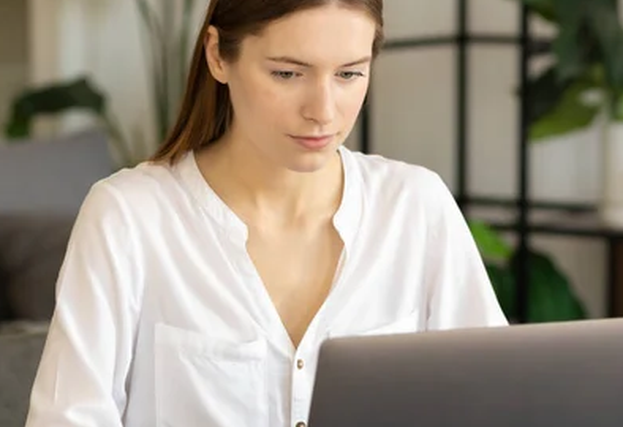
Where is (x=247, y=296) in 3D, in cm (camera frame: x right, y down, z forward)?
(-7, 9, 254)

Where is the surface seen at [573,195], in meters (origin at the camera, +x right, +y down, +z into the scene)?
(0.64, -0.04, 5.83)

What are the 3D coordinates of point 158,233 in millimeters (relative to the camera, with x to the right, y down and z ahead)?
(-164, 21, 2563)

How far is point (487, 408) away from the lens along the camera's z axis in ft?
6.18

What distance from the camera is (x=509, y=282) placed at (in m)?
5.38

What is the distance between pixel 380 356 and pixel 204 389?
723 mm

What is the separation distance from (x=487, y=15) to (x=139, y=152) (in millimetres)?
1138

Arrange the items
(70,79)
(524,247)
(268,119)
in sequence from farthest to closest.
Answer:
1. (70,79)
2. (524,247)
3. (268,119)

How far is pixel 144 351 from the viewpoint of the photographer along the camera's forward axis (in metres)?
2.54

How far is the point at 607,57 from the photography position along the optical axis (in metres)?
5.03

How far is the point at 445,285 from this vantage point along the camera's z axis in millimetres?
2654

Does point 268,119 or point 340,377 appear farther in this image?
point 268,119

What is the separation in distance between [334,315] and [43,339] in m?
0.65

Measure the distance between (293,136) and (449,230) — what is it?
1.19ft

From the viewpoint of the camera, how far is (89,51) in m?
6.42

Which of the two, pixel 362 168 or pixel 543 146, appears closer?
pixel 362 168

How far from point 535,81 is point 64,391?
9.89 feet

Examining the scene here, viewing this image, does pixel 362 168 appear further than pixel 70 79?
No

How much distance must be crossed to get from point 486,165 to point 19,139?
3.94 feet

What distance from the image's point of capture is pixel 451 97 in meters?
6.05

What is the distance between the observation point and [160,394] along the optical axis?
8.31 ft

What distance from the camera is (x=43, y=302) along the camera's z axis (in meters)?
5.05

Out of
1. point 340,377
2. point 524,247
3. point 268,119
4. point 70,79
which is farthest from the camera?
point 70,79
